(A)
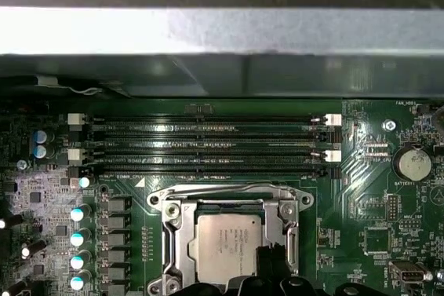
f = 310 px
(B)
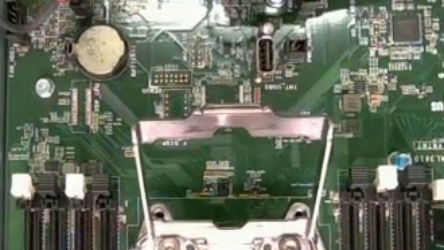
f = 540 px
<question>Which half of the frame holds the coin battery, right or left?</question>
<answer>left</answer>
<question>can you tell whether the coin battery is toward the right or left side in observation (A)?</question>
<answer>right</answer>
